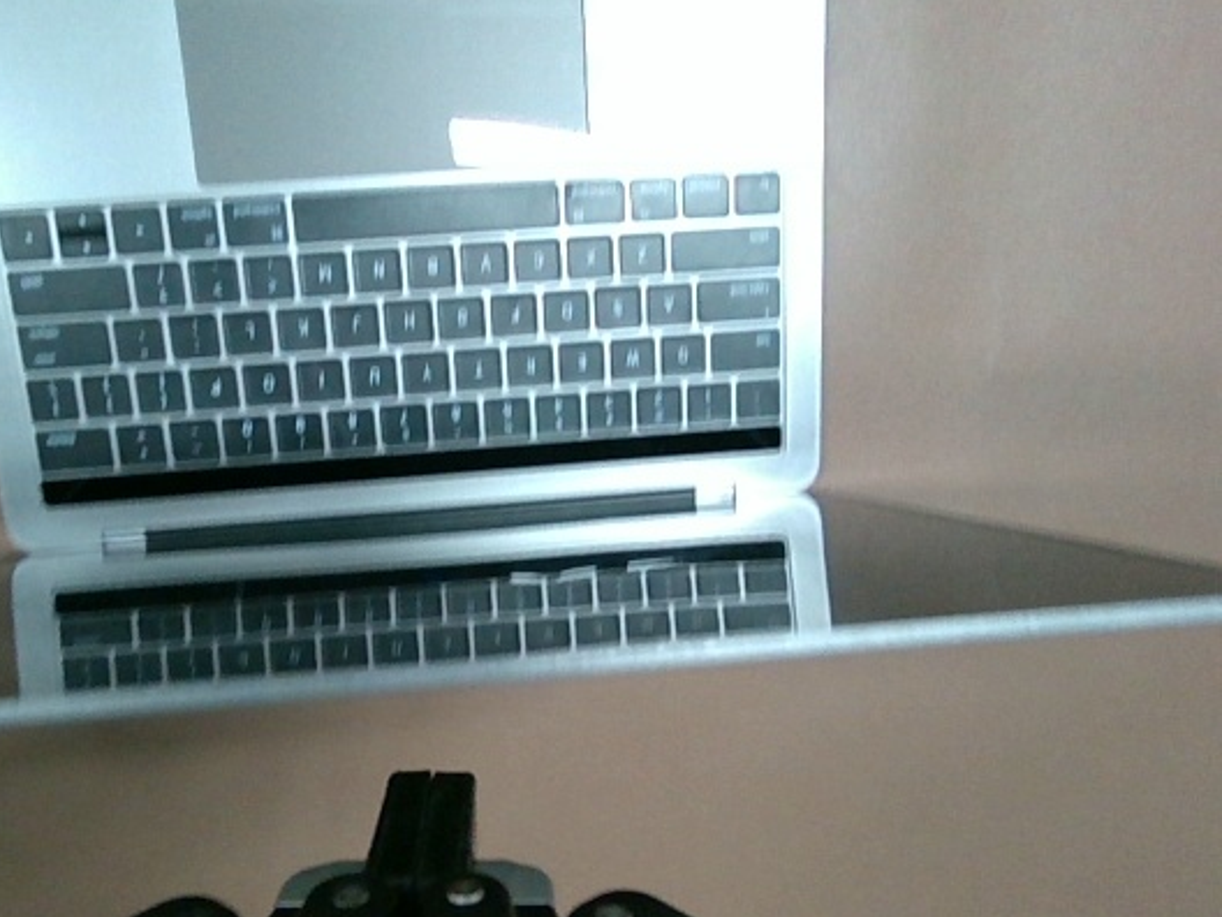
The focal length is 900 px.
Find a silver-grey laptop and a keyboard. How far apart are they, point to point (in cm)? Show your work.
Silver-grey laptop: pixel (371, 235), depth ≈ 31.2 cm
Keyboard: pixel (262, 339), depth ≈ 31.6 cm
Difference in the image plane ≈ 5.3 cm
Depth difference = 31.6 − 31.2 = 0.4 cm
Distance = √(difference in the image plane² + depth difference²) = √(5.3² + 0.4²) = 5.3 cm
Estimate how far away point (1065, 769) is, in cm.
38.6
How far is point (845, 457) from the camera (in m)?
0.35
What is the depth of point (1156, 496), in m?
0.36
